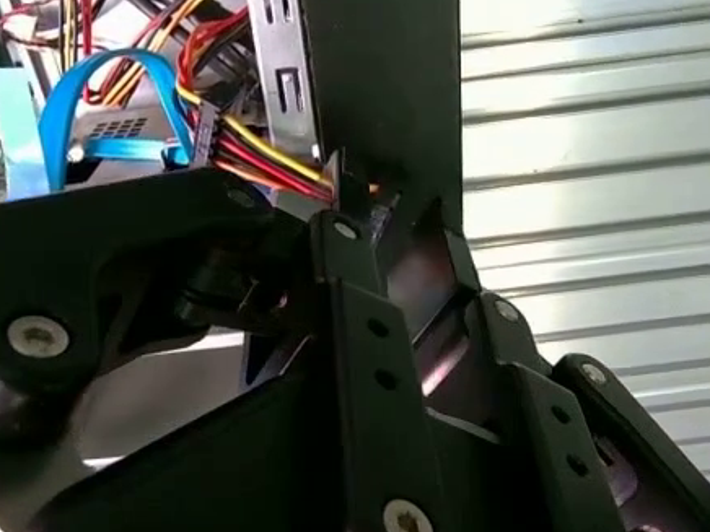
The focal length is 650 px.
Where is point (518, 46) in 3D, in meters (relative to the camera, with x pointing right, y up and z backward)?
(0.083, 0.112, -0.327)

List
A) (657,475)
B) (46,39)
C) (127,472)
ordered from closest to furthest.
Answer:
1. (127,472)
2. (657,475)
3. (46,39)

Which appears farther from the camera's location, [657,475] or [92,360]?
[657,475]

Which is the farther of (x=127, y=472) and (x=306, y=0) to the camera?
(x=306, y=0)

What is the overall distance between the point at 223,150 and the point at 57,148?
0.135 feet

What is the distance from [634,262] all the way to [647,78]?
0.118 m

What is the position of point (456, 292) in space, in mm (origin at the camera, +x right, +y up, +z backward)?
(22, -6, -138)

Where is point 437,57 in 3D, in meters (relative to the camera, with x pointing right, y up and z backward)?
(0.020, 0.050, -0.155)

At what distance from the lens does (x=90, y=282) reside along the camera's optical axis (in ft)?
0.263

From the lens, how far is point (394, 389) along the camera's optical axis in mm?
86

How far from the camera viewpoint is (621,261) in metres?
0.404

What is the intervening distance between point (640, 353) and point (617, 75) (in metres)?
0.201

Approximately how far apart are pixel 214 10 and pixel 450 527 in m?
0.217

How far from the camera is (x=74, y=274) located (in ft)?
0.261

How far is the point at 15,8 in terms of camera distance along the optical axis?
292 mm

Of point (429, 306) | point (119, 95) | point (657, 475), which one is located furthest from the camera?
point (119, 95)

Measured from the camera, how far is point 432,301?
0.144 m

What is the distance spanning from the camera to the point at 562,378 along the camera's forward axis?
0.399 ft

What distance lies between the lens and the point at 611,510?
0.085 m

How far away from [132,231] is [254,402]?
3.1 cm

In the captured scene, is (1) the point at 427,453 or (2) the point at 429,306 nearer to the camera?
(1) the point at 427,453

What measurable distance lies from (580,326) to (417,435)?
14.83 inches

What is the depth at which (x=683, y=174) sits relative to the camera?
37.3 cm
